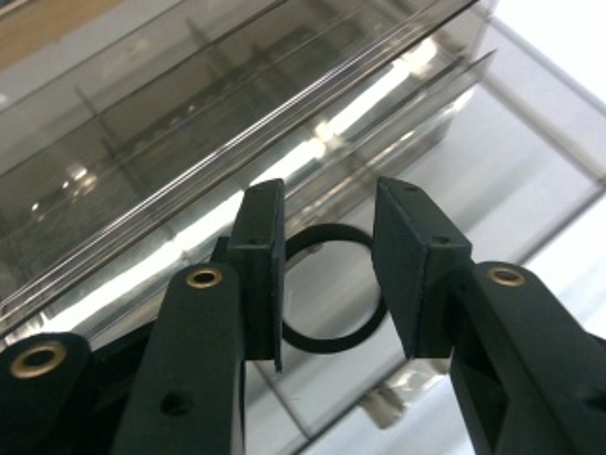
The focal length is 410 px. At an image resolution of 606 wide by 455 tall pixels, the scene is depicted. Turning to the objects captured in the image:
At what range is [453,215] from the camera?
0.766 ft

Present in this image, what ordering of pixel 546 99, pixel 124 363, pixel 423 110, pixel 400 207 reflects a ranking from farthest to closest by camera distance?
pixel 546 99 > pixel 423 110 > pixel 400 207 > pixel 124 363

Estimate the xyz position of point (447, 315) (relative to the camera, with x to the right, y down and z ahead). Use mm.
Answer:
(29, 18, 83)

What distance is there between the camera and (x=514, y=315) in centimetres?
6.5

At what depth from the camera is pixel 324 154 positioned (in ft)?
0.564

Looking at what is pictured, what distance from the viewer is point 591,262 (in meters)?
0.215

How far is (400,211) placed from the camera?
0.094m

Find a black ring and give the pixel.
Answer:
[326,342]

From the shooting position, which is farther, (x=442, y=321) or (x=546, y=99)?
(x=546, y=99)

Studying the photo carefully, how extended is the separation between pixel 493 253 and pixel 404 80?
0.363ft

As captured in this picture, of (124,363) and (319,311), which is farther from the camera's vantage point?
(319,311)

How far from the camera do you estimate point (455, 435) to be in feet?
0.624

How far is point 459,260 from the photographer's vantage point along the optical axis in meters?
0.081

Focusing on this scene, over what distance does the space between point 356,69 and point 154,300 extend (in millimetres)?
115

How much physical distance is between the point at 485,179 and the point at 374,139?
9.1cm

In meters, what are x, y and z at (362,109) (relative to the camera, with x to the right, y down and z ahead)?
(0.024, -0.047, 0.164)

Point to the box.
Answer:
(135, 143)

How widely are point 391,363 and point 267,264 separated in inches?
5.82

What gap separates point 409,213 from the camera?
3.64 inches
